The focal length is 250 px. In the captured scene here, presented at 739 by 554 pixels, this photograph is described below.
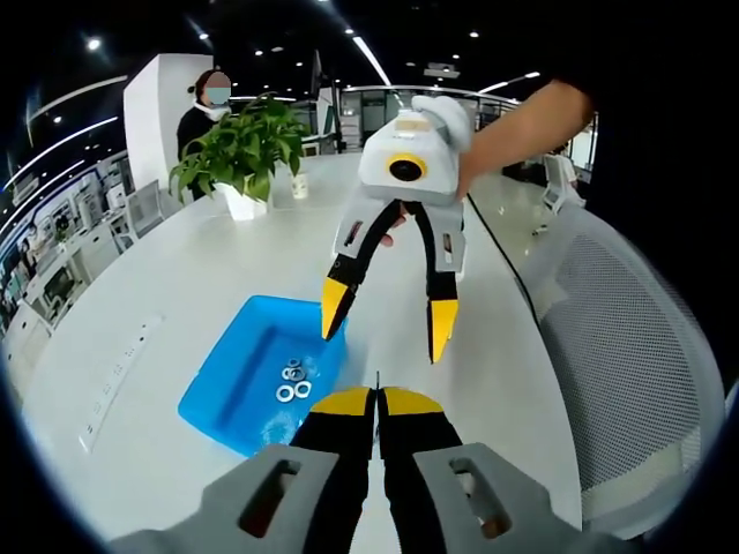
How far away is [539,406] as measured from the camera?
184mm

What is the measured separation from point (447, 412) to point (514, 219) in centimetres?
293.1

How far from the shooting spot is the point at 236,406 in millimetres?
195

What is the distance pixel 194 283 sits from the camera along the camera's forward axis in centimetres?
37.3

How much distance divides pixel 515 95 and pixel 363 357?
6.577 metres

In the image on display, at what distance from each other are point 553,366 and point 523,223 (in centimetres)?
276.6

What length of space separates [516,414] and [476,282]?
8.58 inches

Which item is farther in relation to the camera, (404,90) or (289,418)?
(404,90)

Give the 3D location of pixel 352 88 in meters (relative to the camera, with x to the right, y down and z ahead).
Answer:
(-0.510, -4.549, 4.560)

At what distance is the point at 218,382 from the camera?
193 millimetres

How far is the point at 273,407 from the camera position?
0.657 feet

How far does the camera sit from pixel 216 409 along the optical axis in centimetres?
18.1

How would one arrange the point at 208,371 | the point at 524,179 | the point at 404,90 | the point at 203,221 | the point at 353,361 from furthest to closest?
the point at 404,90
the point at 524,179
the point at 203,221
the point at 353,361
the point at 208,371

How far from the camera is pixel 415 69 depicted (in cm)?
386.5

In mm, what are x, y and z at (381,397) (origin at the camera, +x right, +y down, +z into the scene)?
(4, 56, 103)

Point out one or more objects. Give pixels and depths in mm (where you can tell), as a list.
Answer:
- container (225, 399): 196 mm
- mesh office chair (624, 335)

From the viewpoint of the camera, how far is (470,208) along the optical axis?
2.032ft

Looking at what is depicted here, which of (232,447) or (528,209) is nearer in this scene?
(232,447)
